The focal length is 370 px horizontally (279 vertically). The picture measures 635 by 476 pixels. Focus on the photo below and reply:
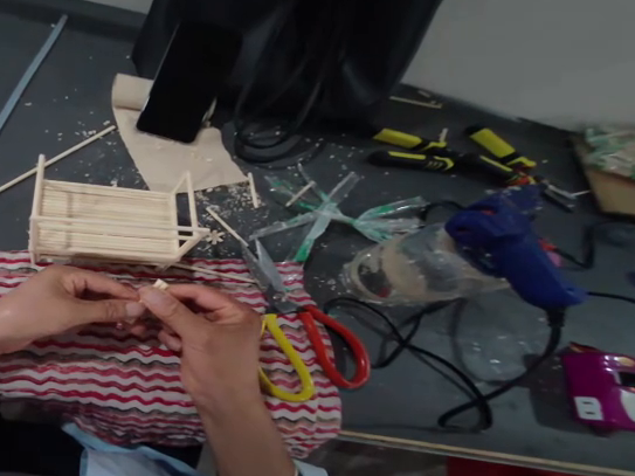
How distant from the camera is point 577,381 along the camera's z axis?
0.606 metres

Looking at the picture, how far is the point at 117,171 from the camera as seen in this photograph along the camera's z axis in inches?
15.05

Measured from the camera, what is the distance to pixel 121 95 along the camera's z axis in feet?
1.381

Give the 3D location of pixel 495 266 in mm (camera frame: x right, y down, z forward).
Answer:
(117, 33, 405)

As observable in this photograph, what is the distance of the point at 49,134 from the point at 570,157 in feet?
2.517

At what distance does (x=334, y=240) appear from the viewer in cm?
50.5

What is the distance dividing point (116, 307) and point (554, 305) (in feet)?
1.011

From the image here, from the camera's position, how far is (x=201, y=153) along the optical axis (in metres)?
0.459

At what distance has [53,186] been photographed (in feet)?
0.947

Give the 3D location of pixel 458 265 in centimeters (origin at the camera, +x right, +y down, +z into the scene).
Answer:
(9.7, 3.2, 40.4)

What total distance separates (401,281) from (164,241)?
22.0 centimetres

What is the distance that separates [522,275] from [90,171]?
37.1 cm

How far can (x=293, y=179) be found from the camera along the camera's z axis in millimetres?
518

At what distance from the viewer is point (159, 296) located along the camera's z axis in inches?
10.03

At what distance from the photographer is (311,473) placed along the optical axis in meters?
0.312

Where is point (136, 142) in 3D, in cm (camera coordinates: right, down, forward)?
(-18.0, -15.2, 41.7)

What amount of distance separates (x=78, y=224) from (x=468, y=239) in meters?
0.296

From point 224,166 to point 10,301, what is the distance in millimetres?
333
